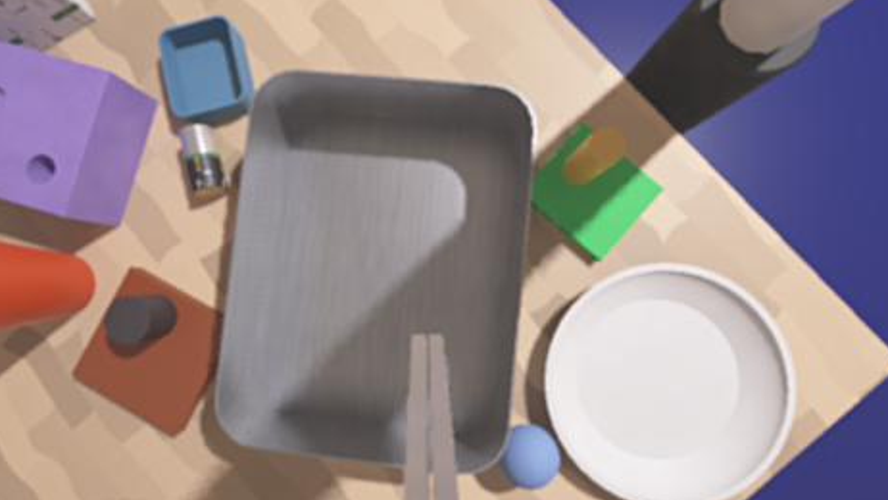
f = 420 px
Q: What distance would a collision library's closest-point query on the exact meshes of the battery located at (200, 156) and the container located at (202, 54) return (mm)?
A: 8 millimeters.
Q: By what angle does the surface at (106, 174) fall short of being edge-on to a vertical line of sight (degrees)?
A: 0°.
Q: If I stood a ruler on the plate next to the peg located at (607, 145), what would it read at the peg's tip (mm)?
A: 57 millimeters.
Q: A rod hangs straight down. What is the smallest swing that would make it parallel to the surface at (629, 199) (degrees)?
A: 90°.
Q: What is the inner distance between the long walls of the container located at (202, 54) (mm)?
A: 56 millimeters.
